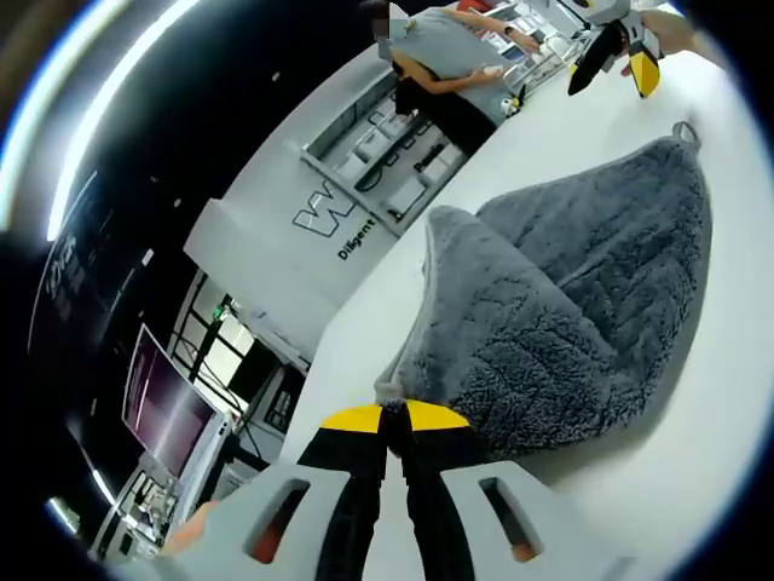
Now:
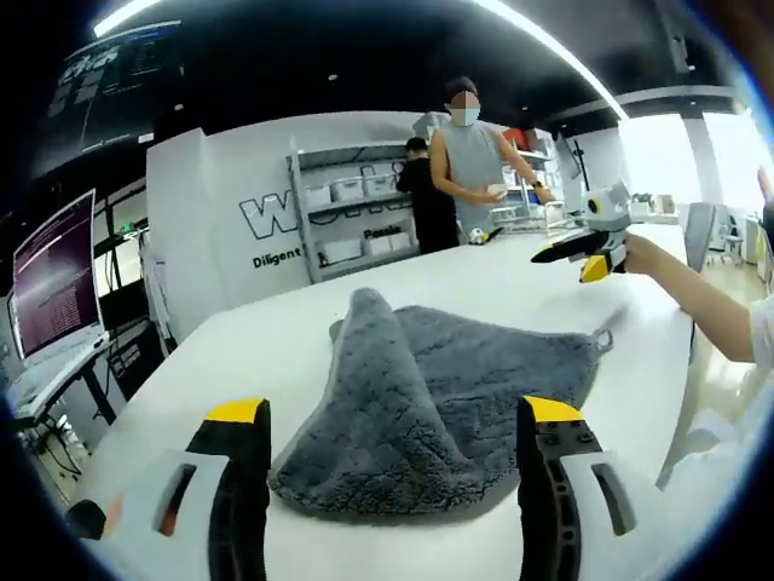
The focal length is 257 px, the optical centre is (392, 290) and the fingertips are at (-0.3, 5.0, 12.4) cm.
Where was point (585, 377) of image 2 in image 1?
[698, 186]
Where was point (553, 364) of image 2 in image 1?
[655, 188]
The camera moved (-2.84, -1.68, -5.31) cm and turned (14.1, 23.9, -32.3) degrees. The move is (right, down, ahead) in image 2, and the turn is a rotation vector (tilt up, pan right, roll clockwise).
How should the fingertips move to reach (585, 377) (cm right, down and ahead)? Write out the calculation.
Match in image 1: (698, 186)
Lens distortion: too large to triangulate
Depth ≈ 16.3 cm
Right of the camera ≈ 16.5 cm
Down from the camera ≈ 7.4 cm
Offset = (right, down, depth) - fingertips = (16.5, 7.4, 16.3) - (-0.3, 5.0, 12.4) = (16.8, 2.4, 3.9) cm
Between the fingers? no
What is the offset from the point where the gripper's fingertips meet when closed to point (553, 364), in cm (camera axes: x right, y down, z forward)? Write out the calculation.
Match in image 1: (655, 188)
Lens distortion: too large to triangulate
Depth ≈ 19.5 cm
Right of the camera ≈ 14.8 cm
Down from the camera ≈ 6.8 cm
Offset = (right, down, depth) - fingertips = (14.8, 6.8, 19.5) - (-0.3, 5.0, 12.4) = (15.1, 1.8, 7.1) cm
Between the fingers? no
